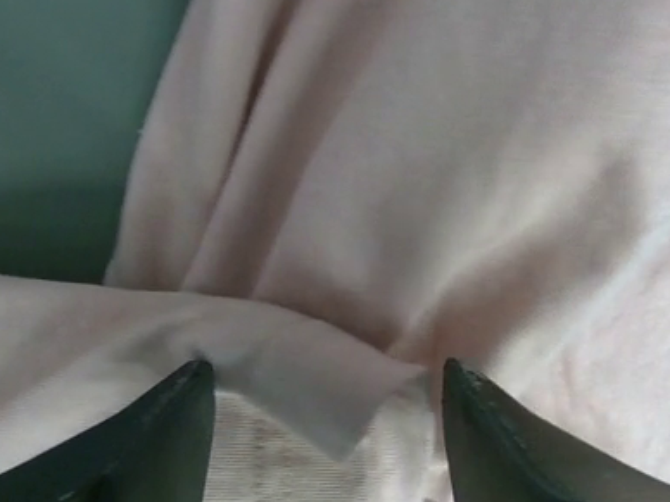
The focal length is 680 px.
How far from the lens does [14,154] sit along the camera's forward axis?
0.543ft

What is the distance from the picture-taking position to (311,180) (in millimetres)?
139

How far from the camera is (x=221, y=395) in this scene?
0.15m

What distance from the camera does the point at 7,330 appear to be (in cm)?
15.0

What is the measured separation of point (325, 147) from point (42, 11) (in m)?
0.07

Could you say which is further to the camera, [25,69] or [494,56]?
[25,69]

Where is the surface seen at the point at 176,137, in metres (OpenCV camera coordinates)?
(-0.039, -0.028, 0.167)

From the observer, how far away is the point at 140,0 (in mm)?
158

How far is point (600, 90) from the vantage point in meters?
0.11

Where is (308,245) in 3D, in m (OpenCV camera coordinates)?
(-0.006, -0.001, 0.141)

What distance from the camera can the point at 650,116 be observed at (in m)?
0.11

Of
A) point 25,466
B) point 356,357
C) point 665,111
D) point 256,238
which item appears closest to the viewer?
point 25,466

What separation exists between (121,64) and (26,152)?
3.2 centimetres

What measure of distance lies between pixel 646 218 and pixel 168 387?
0.303 feet

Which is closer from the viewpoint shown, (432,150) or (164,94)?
(432,150)

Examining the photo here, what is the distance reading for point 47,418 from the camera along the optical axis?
14.5 cm

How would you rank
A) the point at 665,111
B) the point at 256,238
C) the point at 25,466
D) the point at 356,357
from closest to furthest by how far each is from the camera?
the point at 25,466 < the point at 665,111 < the point at 356,357 < the point at 256,238

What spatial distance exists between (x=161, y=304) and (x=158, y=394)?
0.104ft

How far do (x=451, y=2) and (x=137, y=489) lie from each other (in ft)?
0.32

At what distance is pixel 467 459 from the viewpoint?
0.391ft

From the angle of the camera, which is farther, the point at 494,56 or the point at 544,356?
the point at 544,356

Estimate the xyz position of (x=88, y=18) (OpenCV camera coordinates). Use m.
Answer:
(-0.057, -0.054, 0.157)

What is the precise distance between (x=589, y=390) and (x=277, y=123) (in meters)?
0.15
